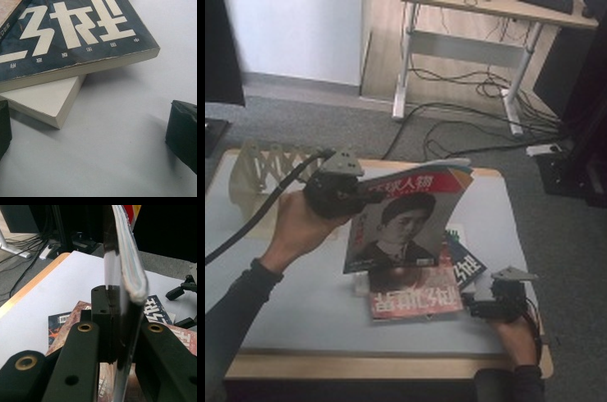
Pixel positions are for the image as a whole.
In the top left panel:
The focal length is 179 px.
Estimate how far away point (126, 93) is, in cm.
11.1
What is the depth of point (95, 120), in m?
0.103
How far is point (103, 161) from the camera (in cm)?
9.2
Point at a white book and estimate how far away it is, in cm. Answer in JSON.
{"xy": [43, 102], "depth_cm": 8.8}
